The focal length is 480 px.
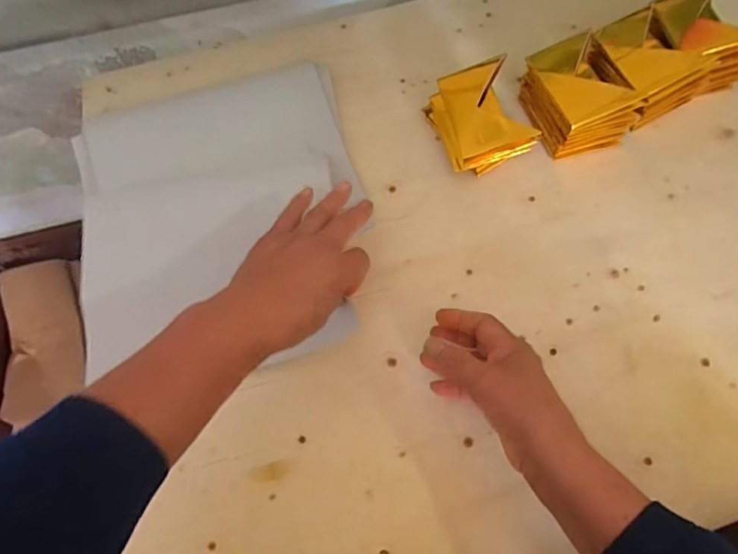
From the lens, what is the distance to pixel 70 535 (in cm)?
25.0

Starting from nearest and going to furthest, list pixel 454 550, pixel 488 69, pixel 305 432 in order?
pixel 454 550, pixel 305 432, pixel 488 69

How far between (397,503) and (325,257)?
20.0 cm

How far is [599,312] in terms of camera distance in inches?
16.45

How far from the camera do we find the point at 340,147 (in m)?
0.519

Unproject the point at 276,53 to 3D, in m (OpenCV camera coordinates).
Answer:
(-0.108, -0.266, 0.589)

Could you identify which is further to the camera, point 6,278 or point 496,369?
point 6,278

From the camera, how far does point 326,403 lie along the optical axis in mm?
413

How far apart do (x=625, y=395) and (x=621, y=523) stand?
15.0cm

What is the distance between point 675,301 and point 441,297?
21.0cm

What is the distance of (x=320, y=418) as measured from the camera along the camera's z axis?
1.345ft

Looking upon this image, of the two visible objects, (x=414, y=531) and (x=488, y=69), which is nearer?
(x=414, y=531)

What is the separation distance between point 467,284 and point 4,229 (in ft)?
2.756

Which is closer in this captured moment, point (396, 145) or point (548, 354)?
point (548, 354)

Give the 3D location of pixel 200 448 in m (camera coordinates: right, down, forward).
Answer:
(-0.137, 0.141, 0.414)

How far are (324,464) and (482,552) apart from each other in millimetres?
138

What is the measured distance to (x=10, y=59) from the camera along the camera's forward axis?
626 millimetres

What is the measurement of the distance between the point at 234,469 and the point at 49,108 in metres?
0.585

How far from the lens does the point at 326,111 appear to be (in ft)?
1.761

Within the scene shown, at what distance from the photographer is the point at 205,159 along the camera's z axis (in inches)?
20.10

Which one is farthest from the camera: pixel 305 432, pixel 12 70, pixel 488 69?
pixel 12 70

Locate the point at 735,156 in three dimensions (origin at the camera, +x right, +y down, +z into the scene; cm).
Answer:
(38.3, -12.6, 47.5)

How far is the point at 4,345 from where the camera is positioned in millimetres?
918
